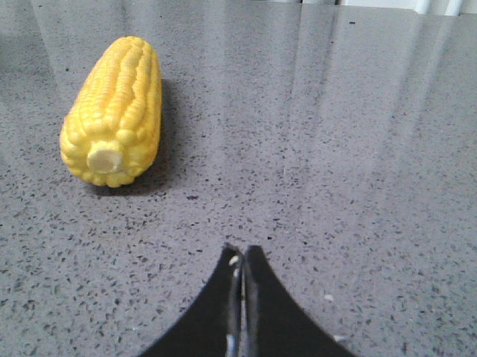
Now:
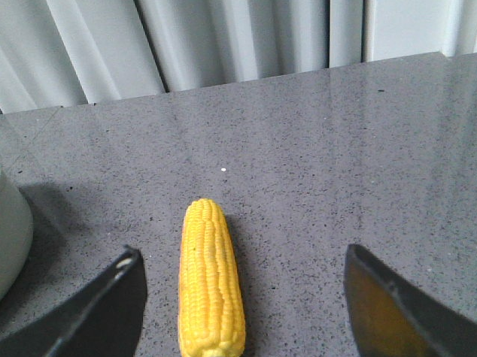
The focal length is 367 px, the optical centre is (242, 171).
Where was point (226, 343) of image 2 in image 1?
[126, 132]
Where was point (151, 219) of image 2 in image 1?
[67, 70]
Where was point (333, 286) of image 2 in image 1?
[275, 142]
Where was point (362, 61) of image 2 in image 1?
[336, 4]
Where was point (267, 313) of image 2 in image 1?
[190, 154]
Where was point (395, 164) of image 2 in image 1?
[360, 68]
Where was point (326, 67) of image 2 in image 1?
[299, 2]
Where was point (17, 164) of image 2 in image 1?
out of view
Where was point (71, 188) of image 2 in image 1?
out of view
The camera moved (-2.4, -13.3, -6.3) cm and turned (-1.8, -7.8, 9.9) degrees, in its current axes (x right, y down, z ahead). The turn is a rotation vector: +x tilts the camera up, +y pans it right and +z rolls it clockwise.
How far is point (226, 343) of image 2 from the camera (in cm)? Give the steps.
Match in image 1: (126, 132)
Lens distortion: small
Without the rotation = (126, 132) rotated by (1.8, 7.8, -9.9) degrees = (173, 138)
Parallax in y = 138 − 343 = -205 px
Pixels from centre = 138 − 171 = -33 px
Depth = (focal length × move down − pixels from centre × move ahead) / parallax = (367 × (-13.3) − (-33) × (-6.3)) / (-205) = (-4881.1 − 207.9) / (-205) = -5089 / (-205) = 24.8 cm
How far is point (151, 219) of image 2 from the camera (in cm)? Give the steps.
Match in image 1: (67, 70)
Lens distortion: small
Without the rotation = (67, 70) rotated by (1.8, 7.8, -9.9) degrees = (109, 90)
Parallax in y = 90 − 219 = -129 px
Pixels from centre = 90 − 171 = -81 px
Depth = (focal length × move down − pixels from centre × move ahead) / parallax = (367 × (-13.3) − (-81) × (-6.3)) / (-129) = (-4881.1 − 510.3) / (-129) = -5391.4 / (-129) = 41.8 cm
